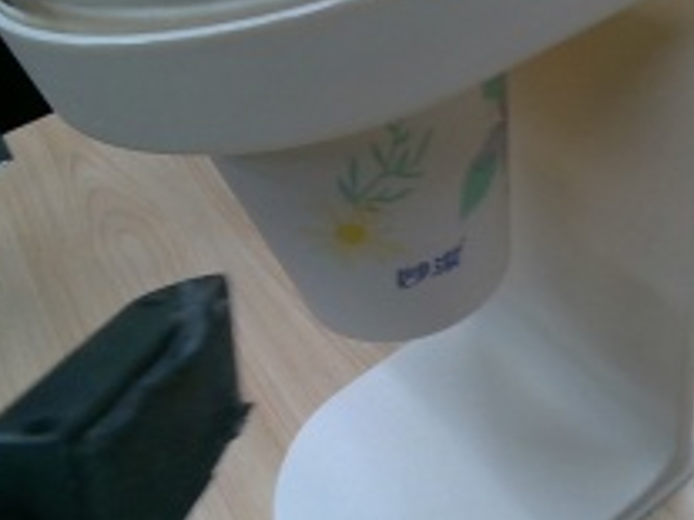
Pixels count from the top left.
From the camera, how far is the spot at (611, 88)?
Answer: 14.5 cm
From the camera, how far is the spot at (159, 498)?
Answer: 7.5 cm
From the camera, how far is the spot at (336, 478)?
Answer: 24.6 cm
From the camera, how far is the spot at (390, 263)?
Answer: 14.3 cm
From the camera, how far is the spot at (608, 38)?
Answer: 13.8 cm
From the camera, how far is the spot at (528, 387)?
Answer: 24.8 cm
